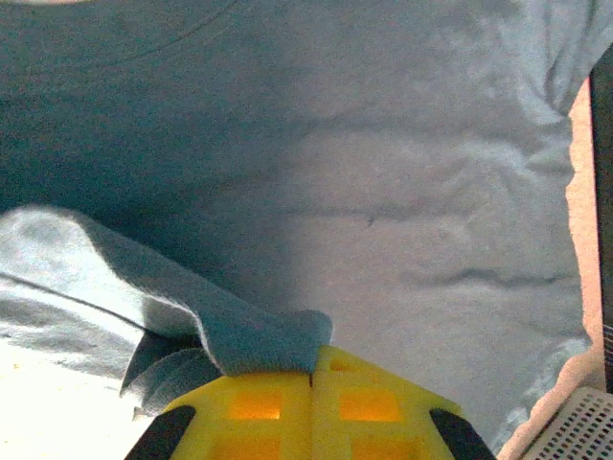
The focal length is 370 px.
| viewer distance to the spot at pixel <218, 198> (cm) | 20.2 |
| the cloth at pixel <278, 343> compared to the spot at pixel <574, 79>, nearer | cloth at pixel <278, 343> |
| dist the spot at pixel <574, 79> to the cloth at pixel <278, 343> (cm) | 39.5 |
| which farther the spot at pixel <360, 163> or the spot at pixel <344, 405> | spot at pixel <360, 163> |
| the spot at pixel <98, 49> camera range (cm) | 15.6 |
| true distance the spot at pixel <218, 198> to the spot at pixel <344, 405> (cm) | 15.2 |
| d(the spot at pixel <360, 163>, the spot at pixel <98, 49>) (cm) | 15.5 |
